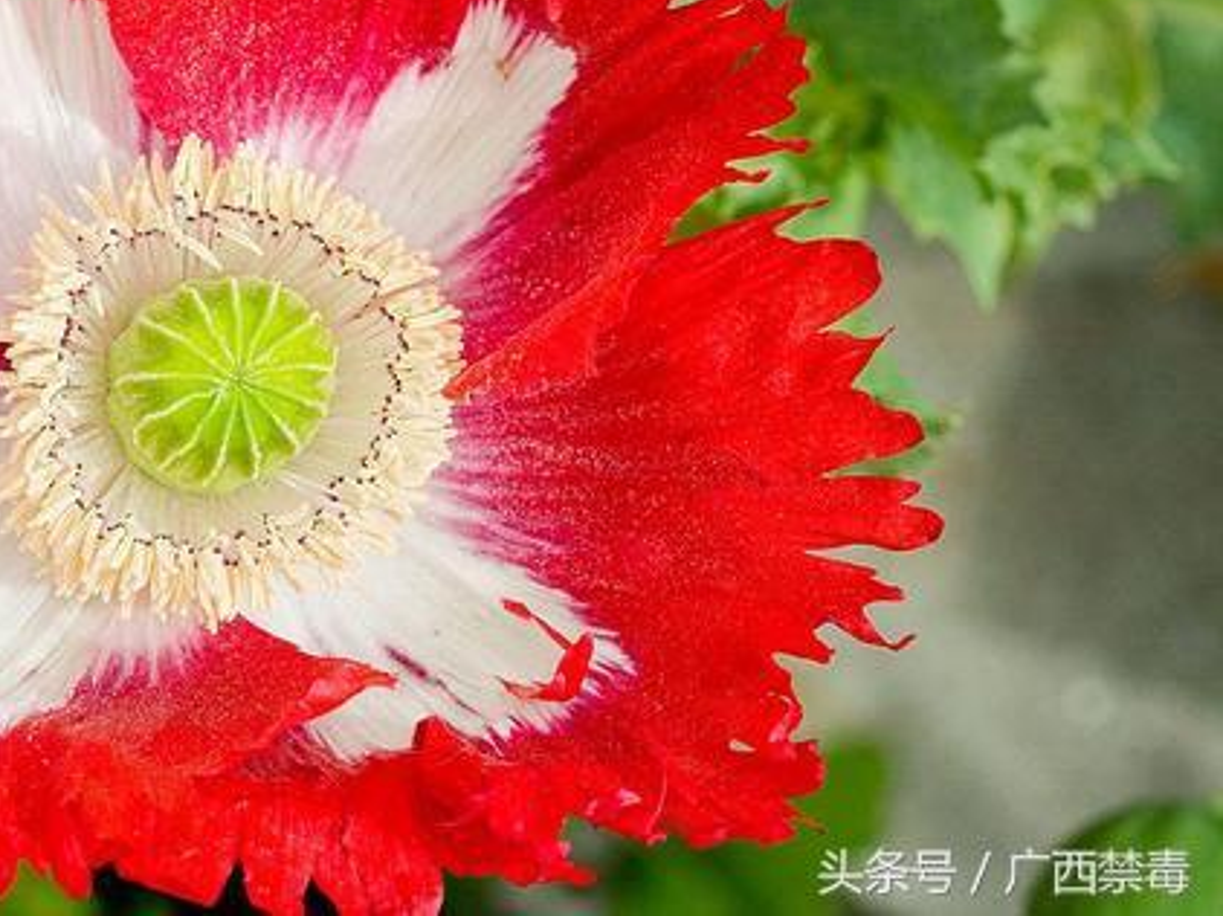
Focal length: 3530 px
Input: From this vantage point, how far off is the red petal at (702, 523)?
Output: Roughly 24.8 centimetres.
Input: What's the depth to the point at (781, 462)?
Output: Roughly 24.6 centimetres from the viewpoint.
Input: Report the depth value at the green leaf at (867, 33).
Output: Its depth is about 27.8 centimetres.
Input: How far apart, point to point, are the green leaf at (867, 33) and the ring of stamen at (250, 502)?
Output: Straight line: 6.2 centimetres.
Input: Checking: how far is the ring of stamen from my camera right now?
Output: 26.3 centimetres from the camera.
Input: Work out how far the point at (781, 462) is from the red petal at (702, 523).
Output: I'd say 0.7 centimetres.
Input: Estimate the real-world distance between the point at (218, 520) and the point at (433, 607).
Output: Close to 1.7 centimetres.
